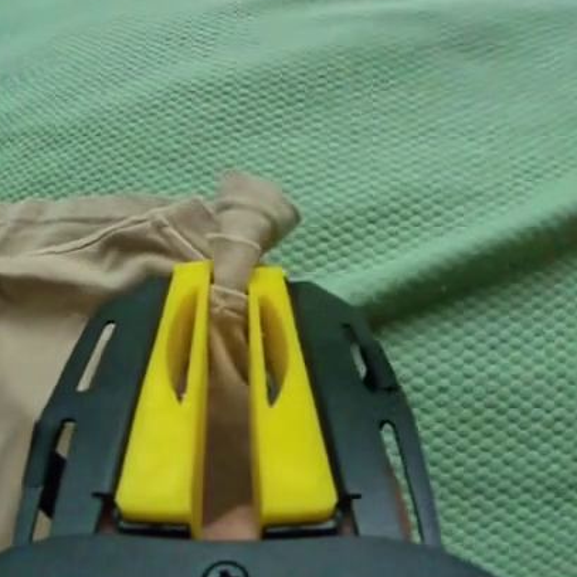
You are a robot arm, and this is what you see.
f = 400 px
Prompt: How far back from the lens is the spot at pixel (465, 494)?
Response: 182 millimetres

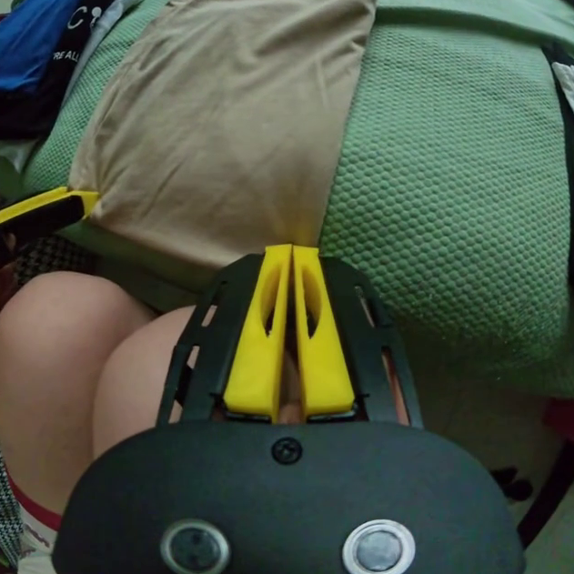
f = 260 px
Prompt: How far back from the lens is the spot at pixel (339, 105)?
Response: 173 millimetres

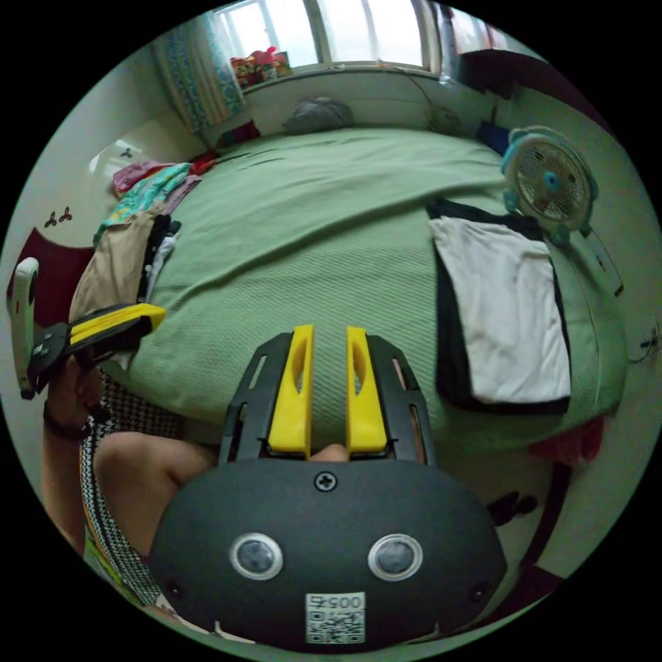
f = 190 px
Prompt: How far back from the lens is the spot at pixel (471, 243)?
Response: 258 millimetres

